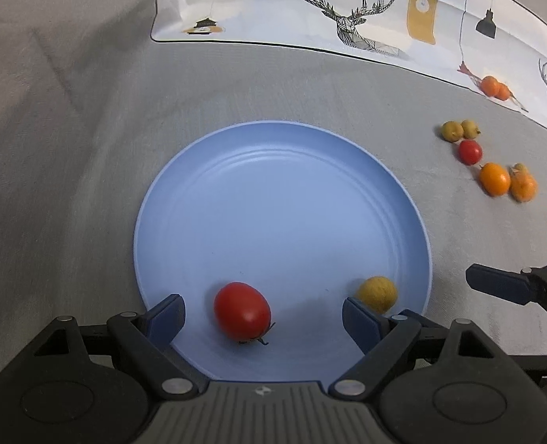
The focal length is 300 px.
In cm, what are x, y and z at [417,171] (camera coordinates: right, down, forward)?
(14.2, -5.0, 26.3)

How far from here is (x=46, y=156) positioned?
14.7 cm

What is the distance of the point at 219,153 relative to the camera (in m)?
0.212

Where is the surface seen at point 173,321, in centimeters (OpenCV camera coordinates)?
(-4.4, 4.4, 11.9)

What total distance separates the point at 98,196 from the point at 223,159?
0.103 meters

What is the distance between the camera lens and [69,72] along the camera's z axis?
15.5cm

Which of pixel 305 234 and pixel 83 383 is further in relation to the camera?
pixel 305 234

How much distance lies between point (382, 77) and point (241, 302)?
0.344m

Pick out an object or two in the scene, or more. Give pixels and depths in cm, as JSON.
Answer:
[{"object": "small yellow fruit", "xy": [376, 294], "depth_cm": 17.0}, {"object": "blue plate", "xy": [274, 187], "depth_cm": 21.5}, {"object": "grey cloth", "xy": [57, 144], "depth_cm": 15.8}, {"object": "red tomato", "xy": [242, 311], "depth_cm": 15.0}]

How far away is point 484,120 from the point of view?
34.2 centimetres

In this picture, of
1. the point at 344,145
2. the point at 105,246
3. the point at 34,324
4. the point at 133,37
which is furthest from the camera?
the point at 133,37

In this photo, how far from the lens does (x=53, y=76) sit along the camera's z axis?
139 millimetres

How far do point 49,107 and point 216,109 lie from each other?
15.6 cm

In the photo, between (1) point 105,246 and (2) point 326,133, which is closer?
(1) point 105,246

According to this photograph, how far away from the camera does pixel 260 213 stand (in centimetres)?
20.4

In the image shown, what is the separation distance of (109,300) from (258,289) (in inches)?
3.80

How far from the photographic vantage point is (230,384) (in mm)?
60

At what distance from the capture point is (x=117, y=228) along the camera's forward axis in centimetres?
18.9
